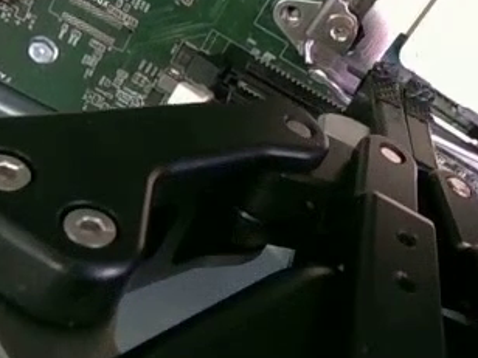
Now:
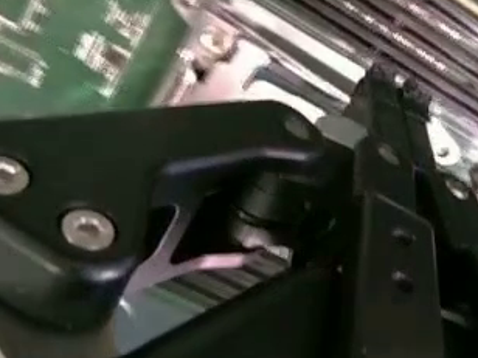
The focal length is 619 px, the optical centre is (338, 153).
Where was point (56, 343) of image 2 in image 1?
on the gripper
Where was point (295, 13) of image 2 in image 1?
out of view
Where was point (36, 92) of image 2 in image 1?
out of view
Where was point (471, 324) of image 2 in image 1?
on the gripper
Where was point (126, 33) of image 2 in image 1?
out of view
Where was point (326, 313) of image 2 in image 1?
on the gripper
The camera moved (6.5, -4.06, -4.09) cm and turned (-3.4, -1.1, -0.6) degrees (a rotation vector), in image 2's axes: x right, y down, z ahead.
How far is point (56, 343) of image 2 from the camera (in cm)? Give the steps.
In image 1: it moves with the camera, so can't triangulate
Depth by eye ≈ 6.9 cm
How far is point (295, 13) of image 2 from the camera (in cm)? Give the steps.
In image 1: out of view, so can't triangulate
Depth by eye ≈ 17.8 cm
